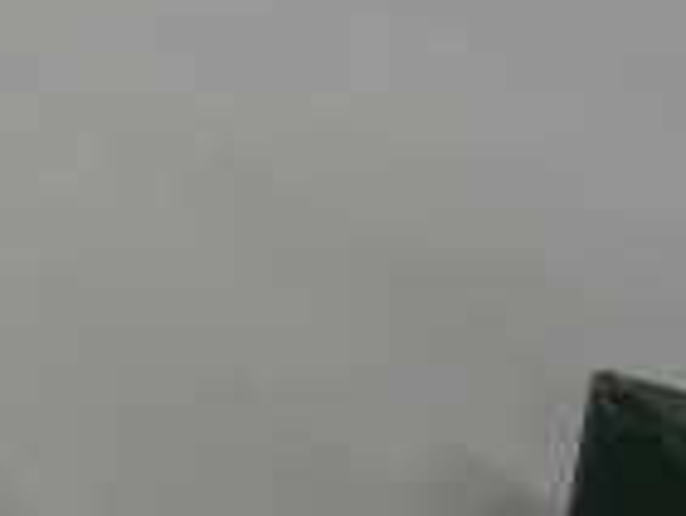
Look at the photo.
Q: From where this photo was taken, how far away is the spot at (90, 289), in millimetres?
A: about 122 mm
Q: What's the distance from my viewpoint to the spot at (245, 343), in millimetres?
A: about 122 mm
Q: how far between the spot at (630, 362) and the spot at (347, 289)
In millimetres, please.
A: about 33 mm
Q: How far away does the spot at (630, 362) sit from the point where this was shot, in millimetres?
A: about 130 mm
Q: farther from camera: the spot at (450, 250) or the spot at (231, 484)?
A: the spot at (450, 250)
Q: How far off is the spot at (245, 343) from the spot at (450, 250), in millimetres?
A: about 28 mm
Q: Compute the depth of the spot at (260, 343) in camera coordinates. In millimetres, please.
A: about 122 mm
Q: If I'm looking through this camera, how far away is the spot at (347, 289), in millimetres?
A: about 129 mm
